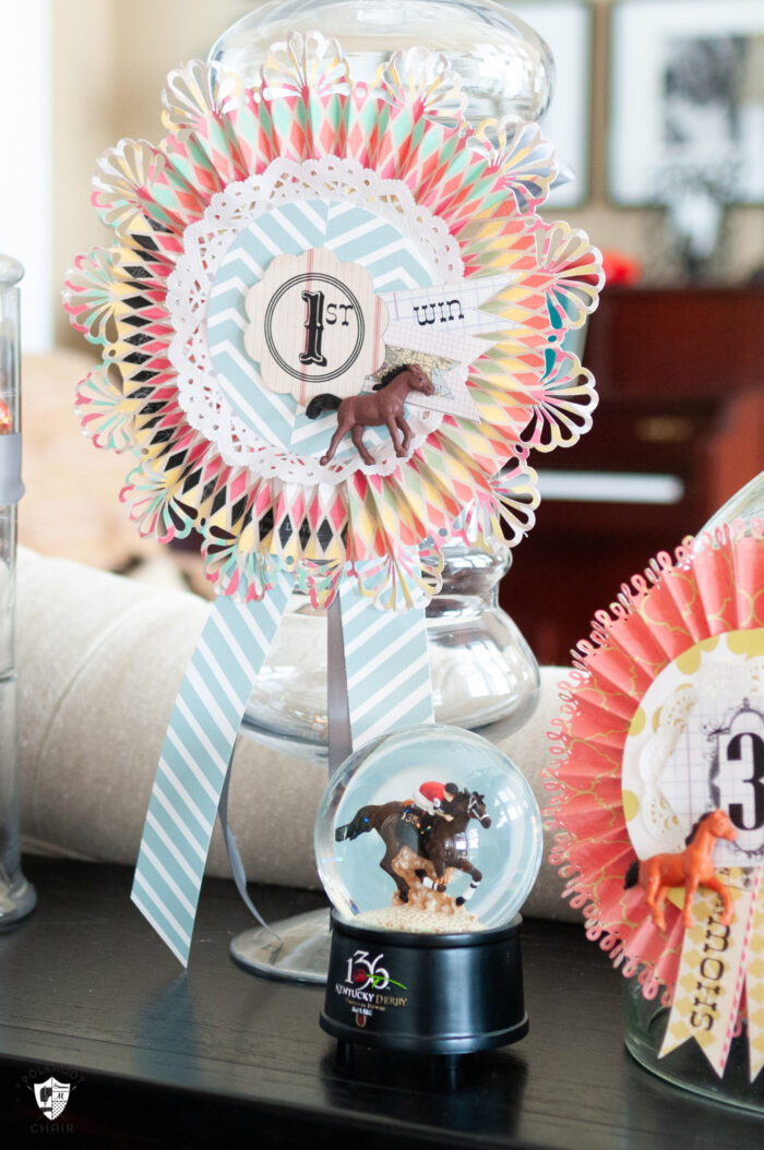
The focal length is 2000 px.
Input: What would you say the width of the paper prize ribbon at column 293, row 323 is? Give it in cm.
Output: Around 20.0 centimetres across.
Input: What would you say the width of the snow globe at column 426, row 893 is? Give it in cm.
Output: Around 7.0 centimetres across.
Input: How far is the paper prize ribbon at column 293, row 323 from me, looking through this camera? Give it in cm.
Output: Around 75.4 centimetres.
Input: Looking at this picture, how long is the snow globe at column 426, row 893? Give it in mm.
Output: Around 113 millimetres long.
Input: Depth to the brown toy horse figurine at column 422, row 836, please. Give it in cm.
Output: 68.5 centimetres or so.
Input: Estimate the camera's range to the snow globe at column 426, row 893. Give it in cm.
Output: Maybe 69.0 centimetres.
